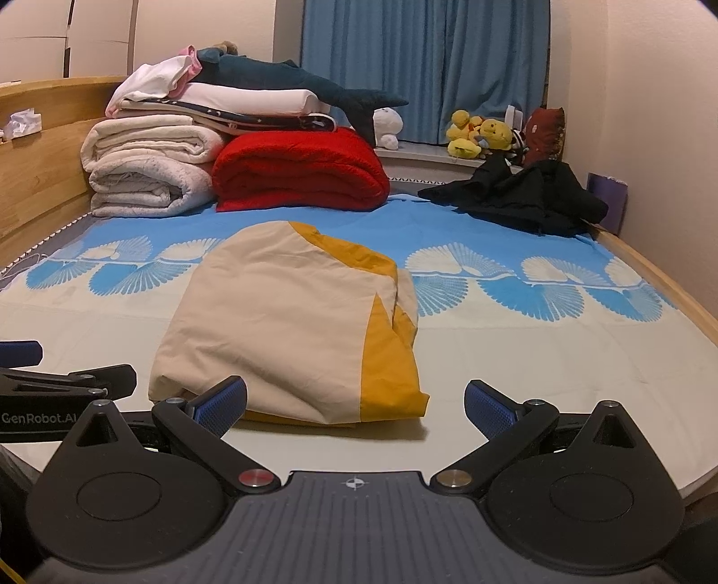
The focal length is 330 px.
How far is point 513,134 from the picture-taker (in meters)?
1.46

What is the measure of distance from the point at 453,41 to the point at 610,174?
130.6 centimetres

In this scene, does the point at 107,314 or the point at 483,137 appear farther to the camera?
the point at 483,137

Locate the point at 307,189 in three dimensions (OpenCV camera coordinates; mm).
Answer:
(-160, -356, 1021)

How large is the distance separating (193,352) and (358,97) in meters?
1.06

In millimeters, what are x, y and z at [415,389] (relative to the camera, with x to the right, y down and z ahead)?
(59, 89, 333)

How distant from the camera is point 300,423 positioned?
346mm

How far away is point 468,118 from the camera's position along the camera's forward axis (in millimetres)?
1506

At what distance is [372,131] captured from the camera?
3.726 feet

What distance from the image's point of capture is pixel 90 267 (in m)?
0.67

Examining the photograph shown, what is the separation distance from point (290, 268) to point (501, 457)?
0.47m

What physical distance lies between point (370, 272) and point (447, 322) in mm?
150

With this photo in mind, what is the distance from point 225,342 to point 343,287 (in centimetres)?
19.8

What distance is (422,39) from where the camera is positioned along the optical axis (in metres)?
1.66

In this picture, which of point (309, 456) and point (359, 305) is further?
point (359, 305)

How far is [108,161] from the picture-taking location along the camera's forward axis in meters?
0.92

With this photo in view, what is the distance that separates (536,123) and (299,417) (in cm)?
177.7

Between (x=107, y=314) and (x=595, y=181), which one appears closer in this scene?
(x=107, y=314)

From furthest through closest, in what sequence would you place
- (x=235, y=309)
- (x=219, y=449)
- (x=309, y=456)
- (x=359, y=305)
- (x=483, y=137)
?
(x=483, y=137) > (x=359, y=305) > (x=235, y=309) > (x=309, y=456) > (x=219, y=449)

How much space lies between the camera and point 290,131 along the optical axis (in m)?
1.00

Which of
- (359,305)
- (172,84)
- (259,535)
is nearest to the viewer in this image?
(259,535)

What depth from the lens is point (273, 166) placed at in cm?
96.3

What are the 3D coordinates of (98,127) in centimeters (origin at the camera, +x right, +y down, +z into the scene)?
(-101.2, -67.8, 88.2)
